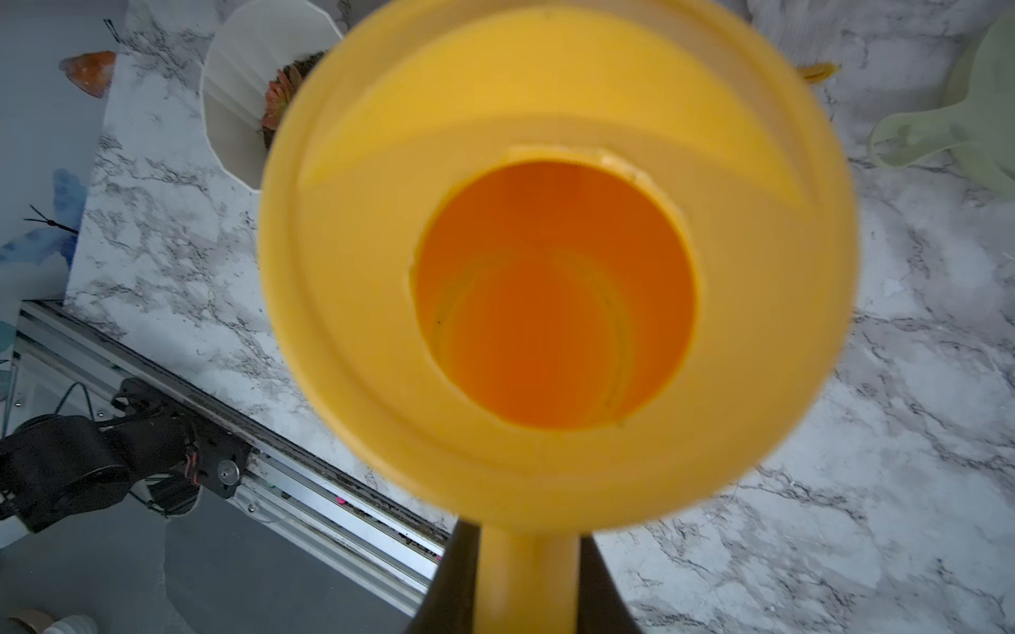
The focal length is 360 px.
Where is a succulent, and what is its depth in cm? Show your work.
Location: (283, 89)
Edges: (262, 126), (295, 65)
Size in pixels = √((295 − 262)² + (126 − 65)²) = 69 px
Real size ≈ 5.4 cm
Depth = focal length × real size / size in pixels = 360 × 5.4 / 69 = 28.2 cm
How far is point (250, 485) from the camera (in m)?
0.437
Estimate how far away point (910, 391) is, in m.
0.305
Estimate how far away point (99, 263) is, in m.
0.467
